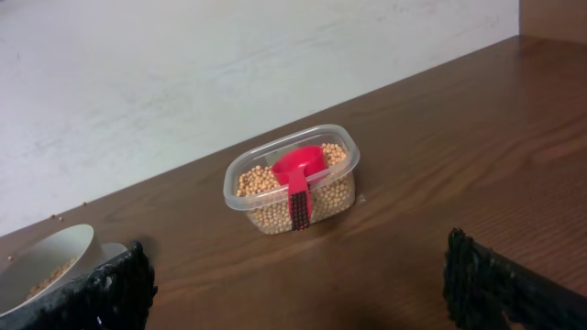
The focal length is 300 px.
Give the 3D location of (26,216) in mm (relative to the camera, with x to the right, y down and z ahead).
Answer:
(-568, 115, 632)

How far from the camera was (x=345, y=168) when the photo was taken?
30.6 centimetres

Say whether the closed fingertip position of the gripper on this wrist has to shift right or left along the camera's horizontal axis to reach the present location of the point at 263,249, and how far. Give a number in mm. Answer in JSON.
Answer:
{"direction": "left", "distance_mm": 31}

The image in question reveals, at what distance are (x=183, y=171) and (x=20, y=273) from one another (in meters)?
0.30

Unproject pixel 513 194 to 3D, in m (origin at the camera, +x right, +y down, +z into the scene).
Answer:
(0.220, 0.031, 0.292)

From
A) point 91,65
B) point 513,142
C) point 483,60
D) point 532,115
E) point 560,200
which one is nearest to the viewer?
point 560,200

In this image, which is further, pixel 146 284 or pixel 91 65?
pixel 91 65

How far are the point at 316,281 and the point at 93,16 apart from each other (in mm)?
540

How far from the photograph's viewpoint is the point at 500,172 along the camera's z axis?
1.054 feet

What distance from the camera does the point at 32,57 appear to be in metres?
0.50

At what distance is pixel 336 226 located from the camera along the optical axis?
13.31 inches

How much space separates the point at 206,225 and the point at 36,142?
0.41 metres

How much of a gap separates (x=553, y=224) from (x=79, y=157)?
734mm

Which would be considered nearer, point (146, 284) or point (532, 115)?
point (146, 284)

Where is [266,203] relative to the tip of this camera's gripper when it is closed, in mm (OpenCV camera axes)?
(-25, 6, 213)

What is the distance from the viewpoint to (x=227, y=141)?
0.62 m

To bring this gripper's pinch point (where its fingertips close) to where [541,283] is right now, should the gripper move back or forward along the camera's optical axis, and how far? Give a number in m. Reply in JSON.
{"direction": "back", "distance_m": 0.035}

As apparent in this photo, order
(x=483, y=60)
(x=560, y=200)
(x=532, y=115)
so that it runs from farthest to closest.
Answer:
(x=483, y=60)
(x=532, y=115)
(x=560, y=200)

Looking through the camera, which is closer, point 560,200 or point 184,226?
point 560,200

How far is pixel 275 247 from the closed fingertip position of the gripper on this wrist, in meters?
0.26

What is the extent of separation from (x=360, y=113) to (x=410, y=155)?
0.587ft

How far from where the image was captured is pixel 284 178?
1.087 ft

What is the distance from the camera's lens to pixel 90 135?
0.57 meters

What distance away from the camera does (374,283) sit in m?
0.26

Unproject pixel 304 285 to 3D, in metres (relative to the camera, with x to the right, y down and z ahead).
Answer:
(0.013, 0.119, 0.288)

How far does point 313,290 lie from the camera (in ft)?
0.92

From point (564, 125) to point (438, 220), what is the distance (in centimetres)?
20.8
